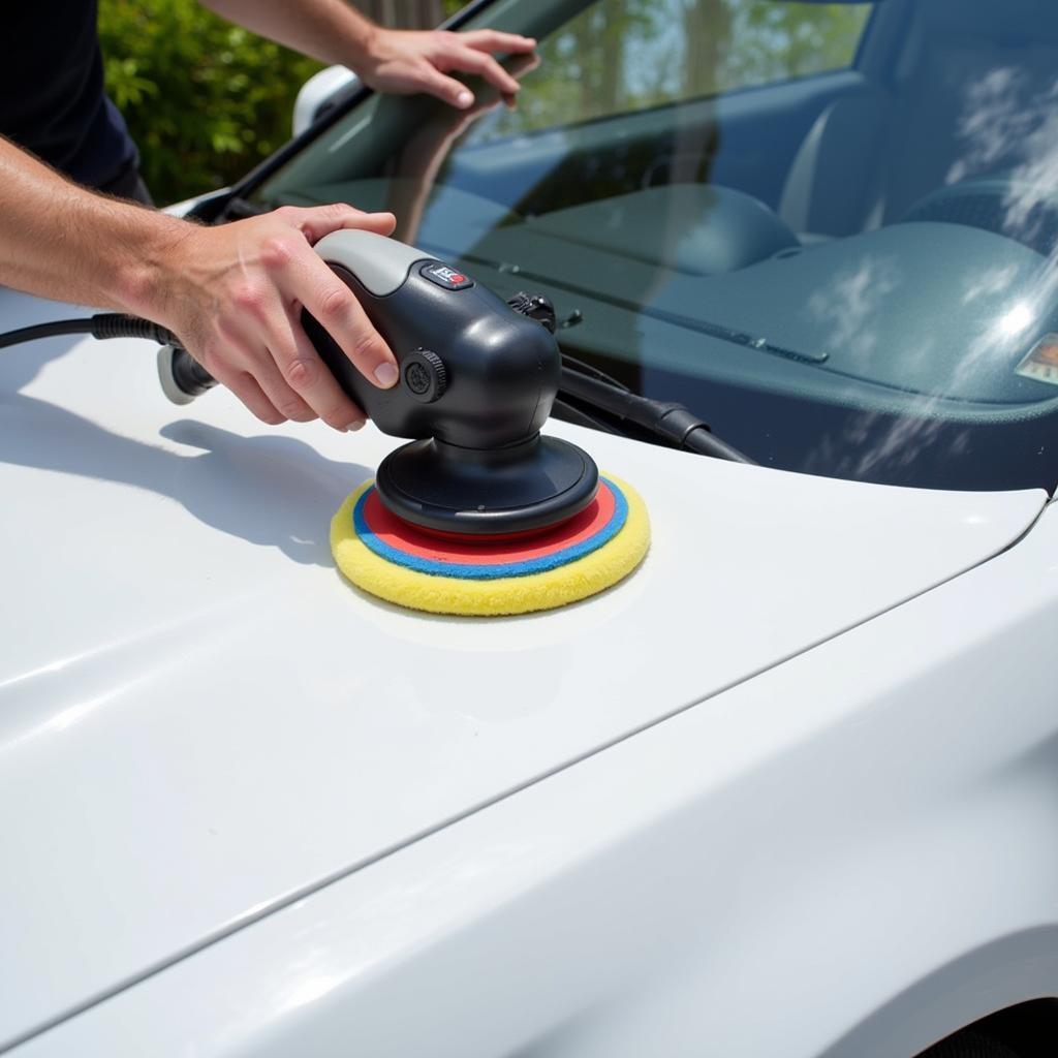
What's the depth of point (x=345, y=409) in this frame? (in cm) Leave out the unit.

113.1

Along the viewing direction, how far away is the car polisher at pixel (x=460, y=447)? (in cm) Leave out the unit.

109.5

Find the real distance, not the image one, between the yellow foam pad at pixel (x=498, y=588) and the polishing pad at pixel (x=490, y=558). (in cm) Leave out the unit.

2.9

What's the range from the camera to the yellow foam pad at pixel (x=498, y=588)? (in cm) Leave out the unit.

104.2

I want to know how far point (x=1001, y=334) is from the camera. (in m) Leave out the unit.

1.202

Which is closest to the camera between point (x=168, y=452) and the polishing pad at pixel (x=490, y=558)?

polishing pad at pixel (x=490, y=558)

